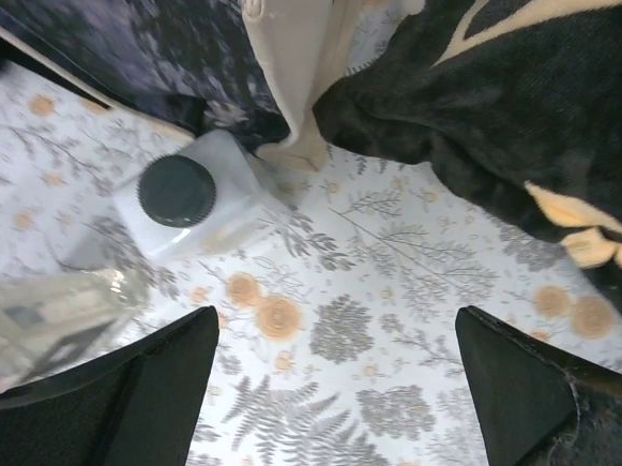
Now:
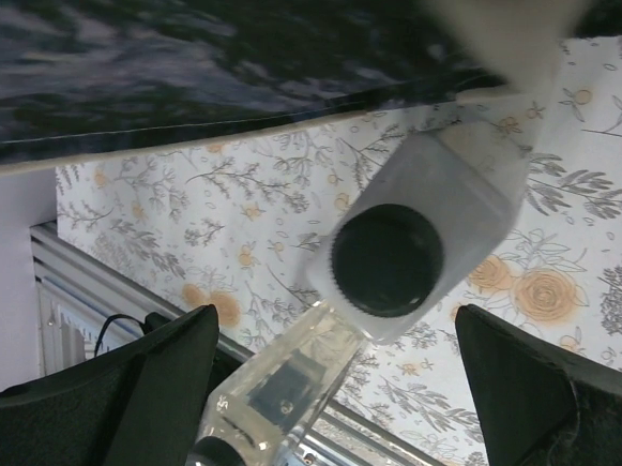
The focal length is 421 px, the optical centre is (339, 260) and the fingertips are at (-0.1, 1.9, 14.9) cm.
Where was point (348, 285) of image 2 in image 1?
[147, 198]
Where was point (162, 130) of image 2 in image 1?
[44, 43]
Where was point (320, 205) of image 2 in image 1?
[125, 196]
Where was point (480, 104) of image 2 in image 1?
[273, 166]
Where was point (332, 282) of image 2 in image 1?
[133, 202]
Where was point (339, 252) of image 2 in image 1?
[148, 177]
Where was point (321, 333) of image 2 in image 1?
[75, 295]
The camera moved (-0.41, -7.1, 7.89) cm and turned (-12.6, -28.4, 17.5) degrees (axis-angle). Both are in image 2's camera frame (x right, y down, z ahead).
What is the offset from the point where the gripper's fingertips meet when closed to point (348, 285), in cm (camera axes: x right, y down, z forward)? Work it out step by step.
Same point in image 1: (147, 198)
Lens distortion: small
Without the rotation = (147, 198) rotated by (12.6, 28.4, -17.5) degrees = (339, 137)
Parallax in y = 137 − 285 = -148 px
Pixels from centre = 137 − 260 = -123 px
Depth = (focal length × move down − pixels from centre × move ahead) / parallax = (421 × (-7.1) − (-123) × 7.89) / (-148) = (-2989.1 − (-970.47)) / (-148) = -2018.63 / (-148) = 13.6 cm
Right of the camera = (x − centre x) × depth / focal length = (348 − 339) × 13.6 / 421 = 0.3 cm
Down from the camera = (y − centre y) × depth / focal length = (285 − 260) × 13.6 / 421 = 0.8 cm
From the fingertips = (right, down, depth) − fingertips = (0.3, 0.8, 13.6) − (-0.1, 1.9, 14.9) = (0.4, -1.1, -1.3) cm
Between the fingers? maybe
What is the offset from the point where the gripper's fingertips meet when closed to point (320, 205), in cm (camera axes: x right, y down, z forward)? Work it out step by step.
Same point in image 1: (125, 196)
Lens distortion: small
Without the rotation = (125, 196) rotated by (12.6, 28.4, -17.5) degrees = (322, 143)
Parallax in y = 143 − 205 = -62 px
Pixels from centre = 143 − 260 = -117 px
Depth = (focal length × move down − pixels from centre × move ahead) / parallax = (421 × (-7.1) − (-117) × 7.89) / (-62) = (-2989.1 − (-923.13)) / (-62) = -2065.97 / (-62) = 33.3 cm
Right of the camera = (x − centre x) × depth / focal length = (320 − 339) × 33.3 / 421 = -1.5 cm
Down from the camera = (y − centre y) × depth / focal length = (205 − 260) × 33.3 / 421 = -4.4 cm
From the fingertips = (right, down, depth) − fingertips = (-1.5, -4.4, 33.3) − (-0.1, 1.9, 14.9) = (-1.4, -6.3, 18.4) cm
Between the fingers? no
